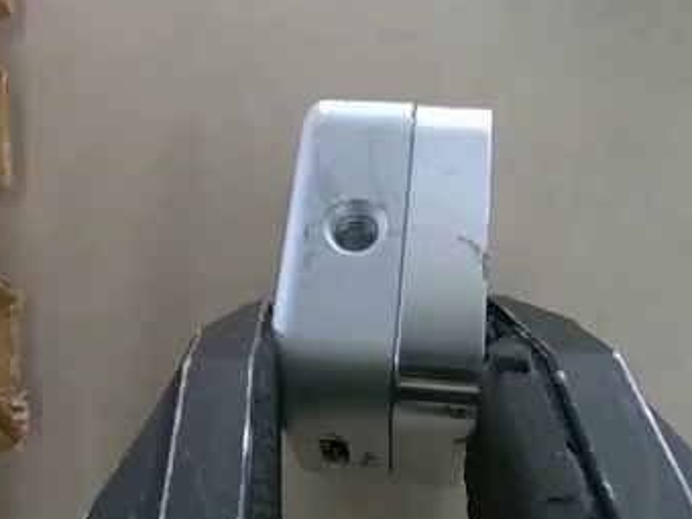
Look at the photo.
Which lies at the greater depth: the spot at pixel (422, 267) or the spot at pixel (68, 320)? the spot at pixel (68, 320)
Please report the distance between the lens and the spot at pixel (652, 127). around 13.7 cm
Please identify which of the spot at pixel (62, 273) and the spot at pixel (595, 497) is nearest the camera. the spot at pixel (595, 497)
